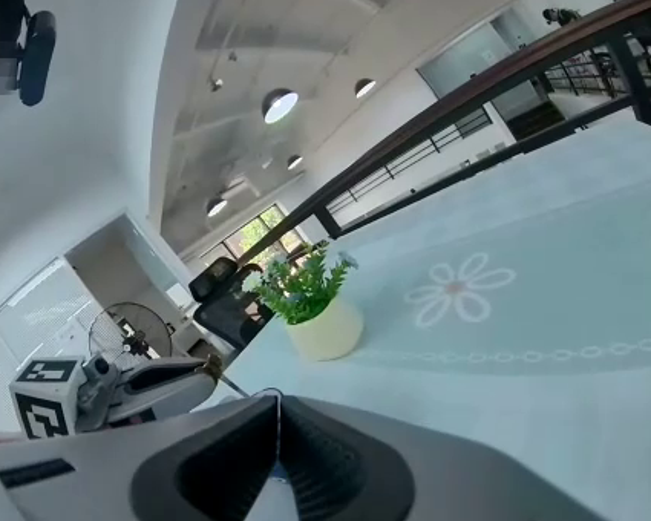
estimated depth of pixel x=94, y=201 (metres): 1.83
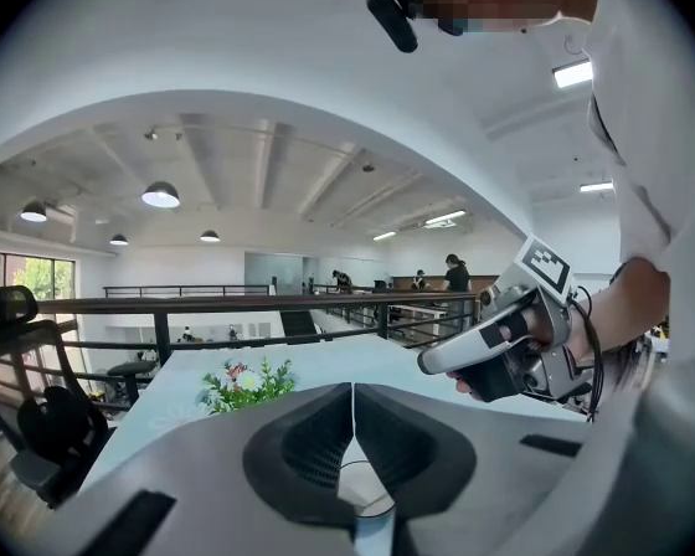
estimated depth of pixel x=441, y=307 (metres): 2.58
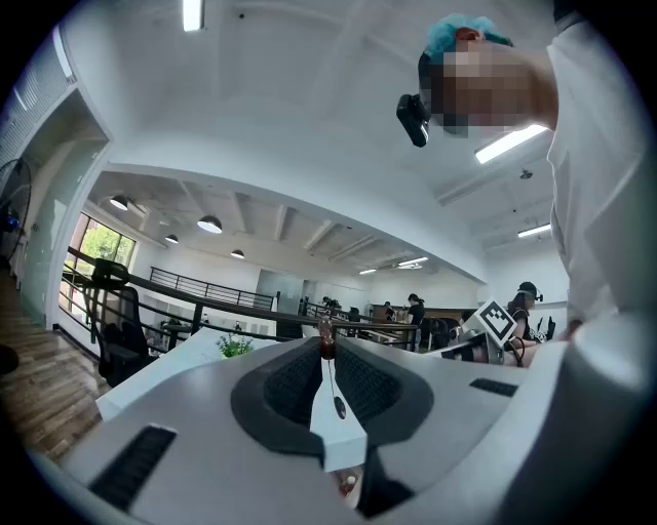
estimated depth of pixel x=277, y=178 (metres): 1.51
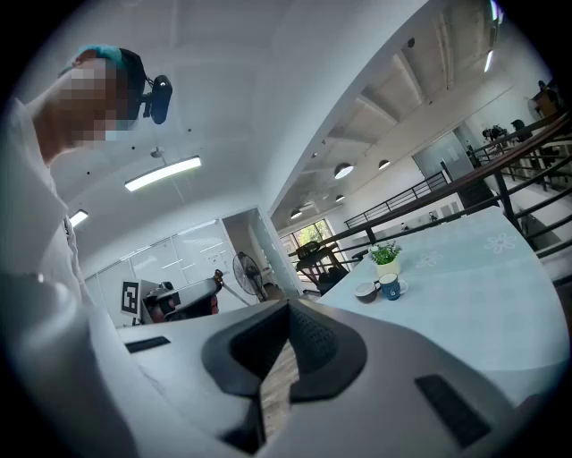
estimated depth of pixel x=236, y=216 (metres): 3.06
